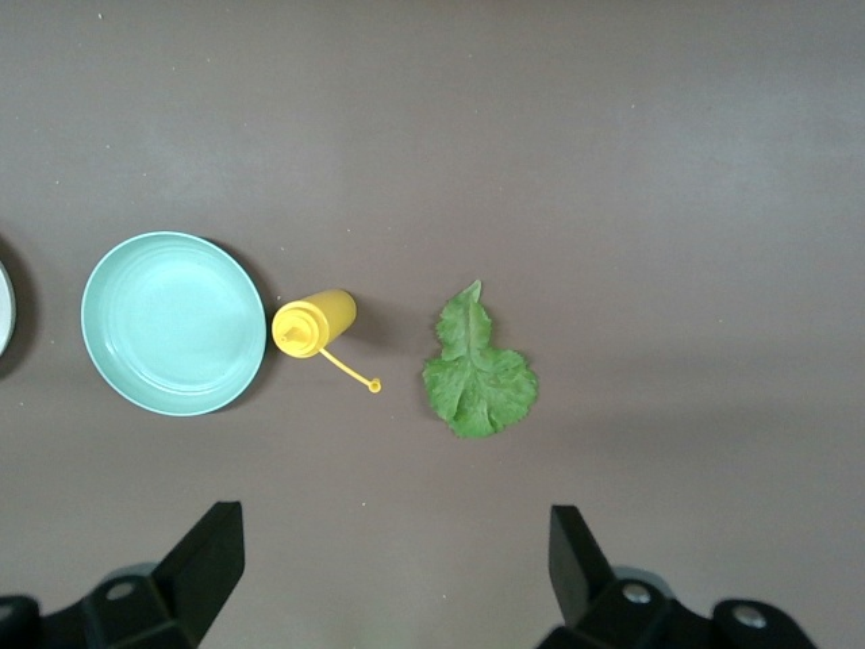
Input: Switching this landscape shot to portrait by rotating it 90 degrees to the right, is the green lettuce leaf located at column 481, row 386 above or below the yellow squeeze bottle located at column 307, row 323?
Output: Below
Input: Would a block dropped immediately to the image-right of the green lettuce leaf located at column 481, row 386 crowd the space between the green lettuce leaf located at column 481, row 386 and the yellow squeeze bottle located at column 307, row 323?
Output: No
